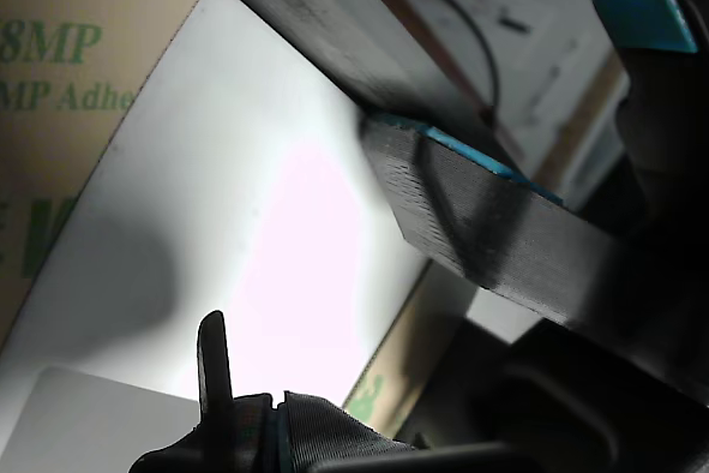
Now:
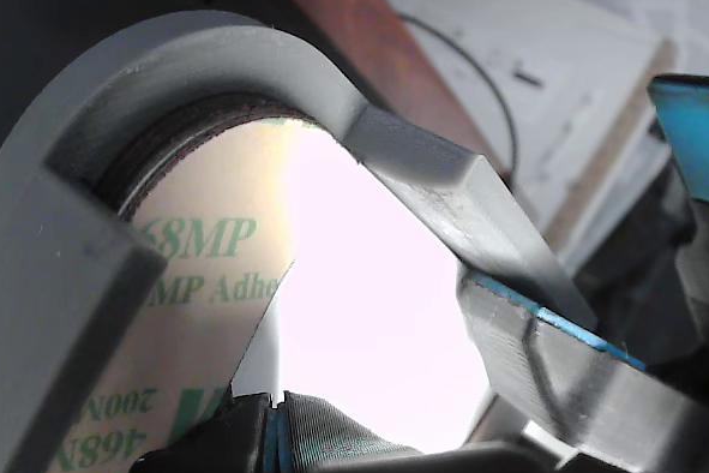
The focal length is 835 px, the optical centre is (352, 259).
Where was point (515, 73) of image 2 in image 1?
[500, 20]
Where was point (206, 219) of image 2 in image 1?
[47, 22]
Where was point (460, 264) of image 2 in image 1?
[355, 105]
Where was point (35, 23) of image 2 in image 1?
out of view
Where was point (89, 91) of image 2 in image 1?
out of view
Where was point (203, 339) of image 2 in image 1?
[55, 152]
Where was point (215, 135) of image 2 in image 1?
out of view
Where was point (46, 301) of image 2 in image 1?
out of view
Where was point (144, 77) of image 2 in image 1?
out of view
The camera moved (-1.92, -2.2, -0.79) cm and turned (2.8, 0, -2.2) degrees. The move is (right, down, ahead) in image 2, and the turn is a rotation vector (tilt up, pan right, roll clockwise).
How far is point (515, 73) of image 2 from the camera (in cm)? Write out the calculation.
In image 1: (500, 20)
Lens distortion: too large to triangulate
Estimated depth ≈ 200.0 cm
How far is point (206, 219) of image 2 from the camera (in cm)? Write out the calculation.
In image 1: (47, 22)
Lens distortion: too large to triangulate
Estimated depth ≈ 10.3 cm
